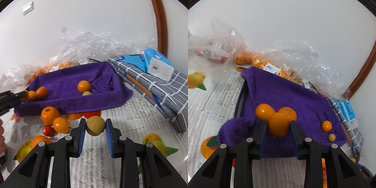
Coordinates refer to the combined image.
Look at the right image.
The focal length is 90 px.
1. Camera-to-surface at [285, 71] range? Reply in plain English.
33.6 cm, roughly.
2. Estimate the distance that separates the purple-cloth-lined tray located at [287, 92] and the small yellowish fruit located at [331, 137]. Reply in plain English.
19.4 cm
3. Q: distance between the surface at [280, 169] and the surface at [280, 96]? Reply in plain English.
The distance is about 18.6 cm.
